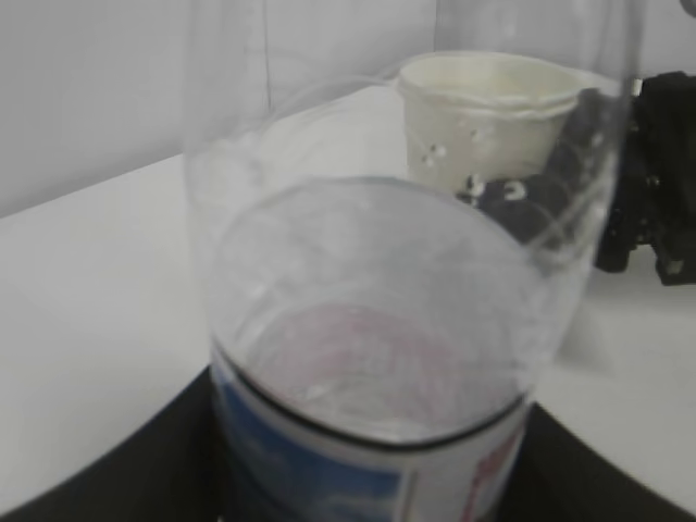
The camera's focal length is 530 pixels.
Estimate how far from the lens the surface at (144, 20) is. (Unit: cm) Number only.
39.1
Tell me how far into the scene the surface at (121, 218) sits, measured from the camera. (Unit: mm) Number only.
347
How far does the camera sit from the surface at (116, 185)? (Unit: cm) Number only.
38.6
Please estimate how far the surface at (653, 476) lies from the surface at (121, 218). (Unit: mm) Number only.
315
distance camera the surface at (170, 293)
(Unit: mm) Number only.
282
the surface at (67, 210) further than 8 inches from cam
Yes.
